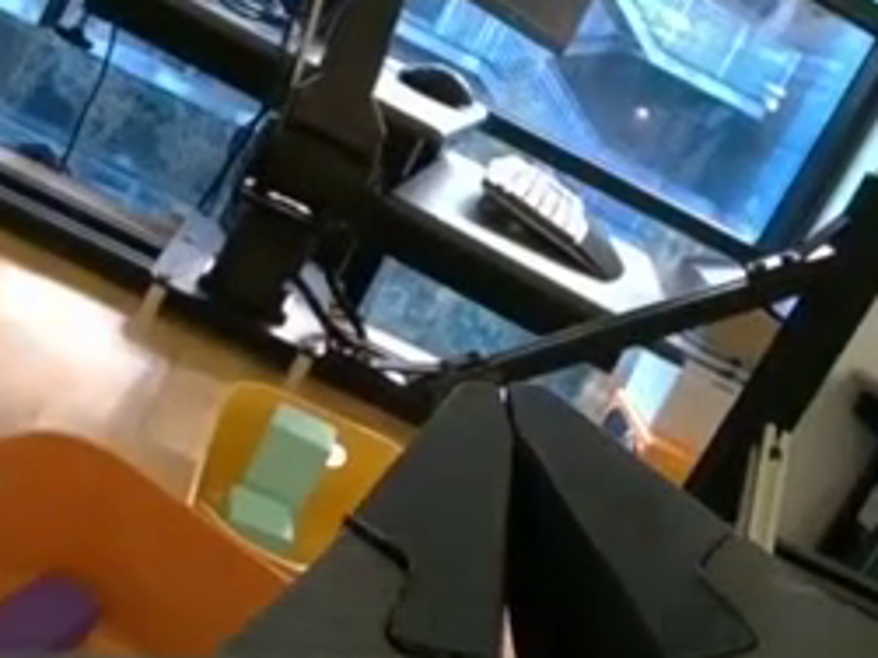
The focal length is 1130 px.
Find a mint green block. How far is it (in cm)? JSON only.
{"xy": [285, 474], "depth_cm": 51.0}
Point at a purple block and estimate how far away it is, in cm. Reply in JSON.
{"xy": [43, 617], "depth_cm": 40.8}
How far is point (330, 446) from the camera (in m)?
0.510
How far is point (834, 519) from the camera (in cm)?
346.5
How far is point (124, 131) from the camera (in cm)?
336.6
